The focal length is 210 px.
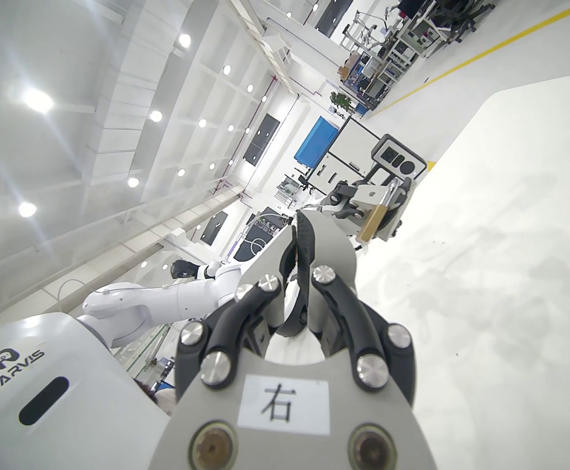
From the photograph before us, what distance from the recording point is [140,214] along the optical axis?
454.8cm

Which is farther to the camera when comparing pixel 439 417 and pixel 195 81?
pixel 195 81

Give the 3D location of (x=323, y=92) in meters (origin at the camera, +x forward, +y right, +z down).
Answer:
(5.970, 0.994, -3.708)

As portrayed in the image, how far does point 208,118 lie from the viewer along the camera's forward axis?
491.1cm

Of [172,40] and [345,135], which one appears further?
[172,40]

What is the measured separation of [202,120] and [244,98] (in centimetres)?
162.5

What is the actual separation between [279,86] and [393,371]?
7297 millimetres

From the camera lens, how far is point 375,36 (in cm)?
492.9

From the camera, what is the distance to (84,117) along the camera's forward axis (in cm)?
272.7

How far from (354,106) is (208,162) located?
435.2 centimetres

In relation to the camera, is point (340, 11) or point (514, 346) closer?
point (514, 346)

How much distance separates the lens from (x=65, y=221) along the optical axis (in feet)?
10.232

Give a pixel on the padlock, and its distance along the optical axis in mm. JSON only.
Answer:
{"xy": [373, 218], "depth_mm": 170}

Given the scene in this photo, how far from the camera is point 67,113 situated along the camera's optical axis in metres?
2.516

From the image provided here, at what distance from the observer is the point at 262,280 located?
8.7 cm

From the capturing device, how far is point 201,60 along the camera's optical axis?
380.0 cm

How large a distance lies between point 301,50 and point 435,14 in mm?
3002

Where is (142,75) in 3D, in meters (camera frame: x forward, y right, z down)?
(3.041, -2.226, -2.243)
